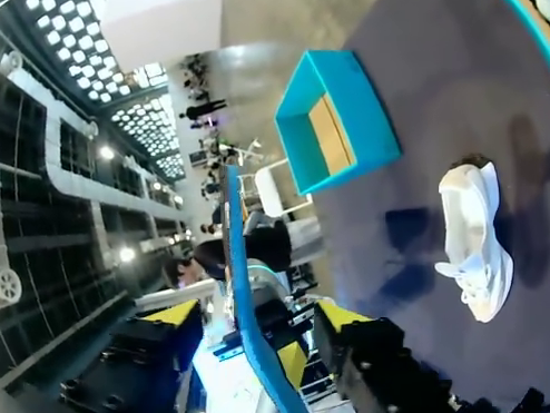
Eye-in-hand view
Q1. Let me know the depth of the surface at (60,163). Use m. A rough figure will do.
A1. 3.78

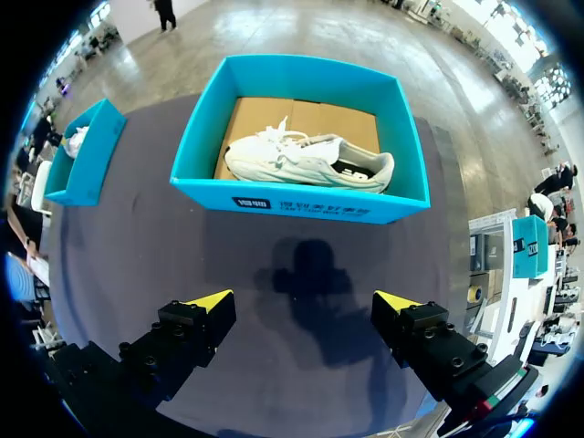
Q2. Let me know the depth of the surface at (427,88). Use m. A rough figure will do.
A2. 1.58

